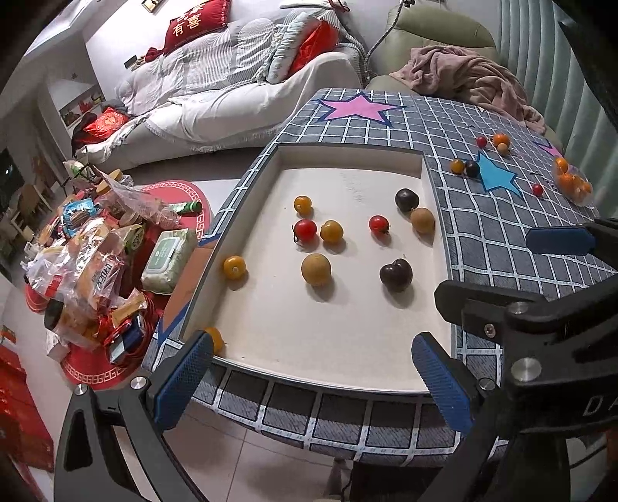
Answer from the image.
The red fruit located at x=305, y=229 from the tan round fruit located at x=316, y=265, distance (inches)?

Around 1.9 inches.

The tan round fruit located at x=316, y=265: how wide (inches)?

Around 1.0 inches.

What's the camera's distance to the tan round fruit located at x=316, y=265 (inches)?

Around 7.8 inches.

